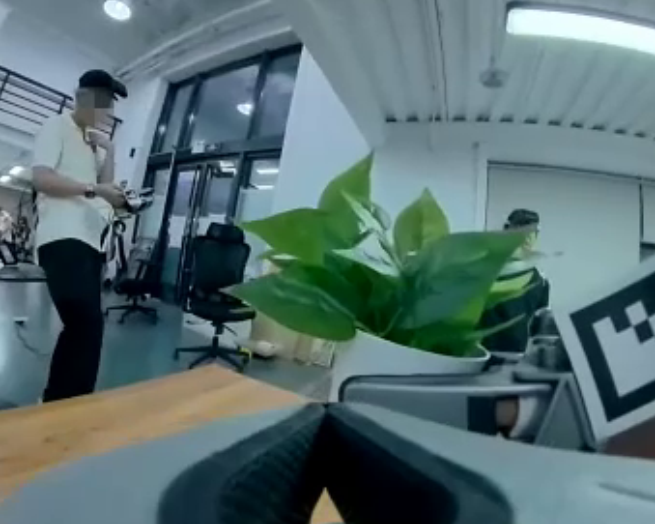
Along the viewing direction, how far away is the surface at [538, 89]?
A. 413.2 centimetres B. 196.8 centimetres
B
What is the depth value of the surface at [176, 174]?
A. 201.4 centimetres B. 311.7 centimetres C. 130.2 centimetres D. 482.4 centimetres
D
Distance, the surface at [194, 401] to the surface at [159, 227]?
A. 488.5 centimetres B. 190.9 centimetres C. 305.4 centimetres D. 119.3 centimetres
A
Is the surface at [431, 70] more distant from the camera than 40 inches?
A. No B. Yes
B
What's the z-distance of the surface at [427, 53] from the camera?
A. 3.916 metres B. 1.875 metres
B
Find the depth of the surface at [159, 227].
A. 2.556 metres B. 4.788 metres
B
